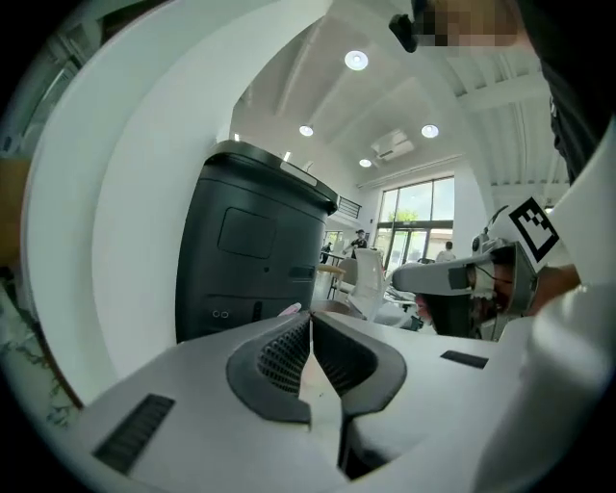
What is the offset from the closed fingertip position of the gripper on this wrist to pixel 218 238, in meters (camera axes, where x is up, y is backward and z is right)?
(0.073, -0.253, -0.253)

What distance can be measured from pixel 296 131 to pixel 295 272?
626.5 centimetres

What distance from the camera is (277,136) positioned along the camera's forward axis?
15.724 ft

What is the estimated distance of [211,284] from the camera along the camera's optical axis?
0.36 meters

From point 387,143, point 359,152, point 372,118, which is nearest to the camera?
point 372,118

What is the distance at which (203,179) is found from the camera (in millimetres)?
340

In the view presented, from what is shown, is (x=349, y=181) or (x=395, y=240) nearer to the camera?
(x=395, y=240)

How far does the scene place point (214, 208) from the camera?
34.9cm

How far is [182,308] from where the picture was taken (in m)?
0.32

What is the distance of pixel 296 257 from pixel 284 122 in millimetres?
6242

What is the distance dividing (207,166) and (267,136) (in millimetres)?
6038

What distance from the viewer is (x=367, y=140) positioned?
4516 millimetres

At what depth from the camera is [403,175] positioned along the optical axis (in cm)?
493.6

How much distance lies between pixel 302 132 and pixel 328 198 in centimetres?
566.5

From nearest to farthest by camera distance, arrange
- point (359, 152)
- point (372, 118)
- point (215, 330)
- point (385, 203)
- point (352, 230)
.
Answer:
1. point (215, 330)
2. point (372, 118)
3. point (359, 152)
4. point (385, 203)
5. point (352, 230)

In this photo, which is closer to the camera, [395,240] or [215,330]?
[215,330]

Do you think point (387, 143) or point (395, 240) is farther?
point (395, 240)

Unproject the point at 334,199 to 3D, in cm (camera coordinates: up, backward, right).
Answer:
(17.3, -53.0, 9.7)

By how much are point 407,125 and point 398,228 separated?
12.310ft

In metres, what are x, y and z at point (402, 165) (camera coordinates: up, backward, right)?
(3.096, -4.611, 3.615)

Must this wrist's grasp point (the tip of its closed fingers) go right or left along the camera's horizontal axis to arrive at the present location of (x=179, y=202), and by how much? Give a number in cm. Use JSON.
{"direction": "left", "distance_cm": 26.5}

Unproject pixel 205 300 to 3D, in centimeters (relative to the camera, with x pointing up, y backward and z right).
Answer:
(-15.9, -35.4, -29.6)

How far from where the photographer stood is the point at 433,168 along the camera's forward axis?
149.85 inches

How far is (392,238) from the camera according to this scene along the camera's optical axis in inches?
220.16

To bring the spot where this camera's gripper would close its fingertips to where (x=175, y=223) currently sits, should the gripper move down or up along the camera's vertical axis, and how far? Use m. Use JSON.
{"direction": "up", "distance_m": 0.098}

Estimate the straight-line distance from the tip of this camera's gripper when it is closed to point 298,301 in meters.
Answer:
0.48

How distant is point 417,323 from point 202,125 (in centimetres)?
147.7
